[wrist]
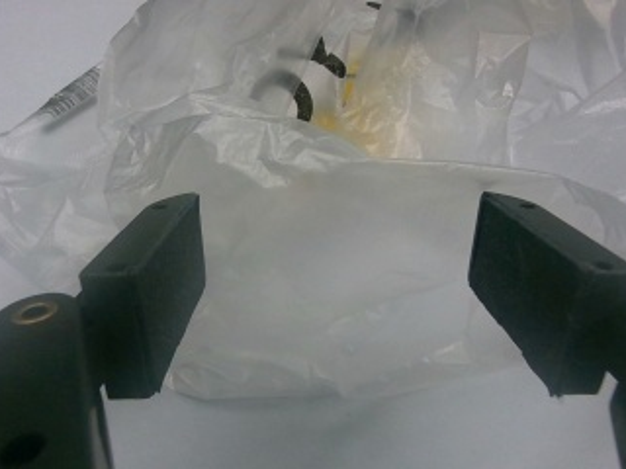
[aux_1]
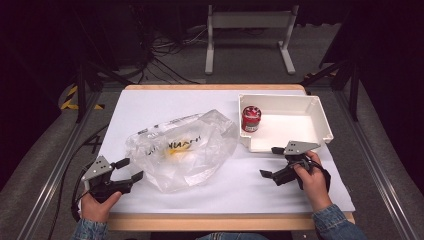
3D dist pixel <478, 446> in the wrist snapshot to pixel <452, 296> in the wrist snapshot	0.056 m.
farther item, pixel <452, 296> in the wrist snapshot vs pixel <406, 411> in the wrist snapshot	Pixel <452, 296> in the wrist snapshot.
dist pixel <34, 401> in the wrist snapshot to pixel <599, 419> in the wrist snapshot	0.165 m.
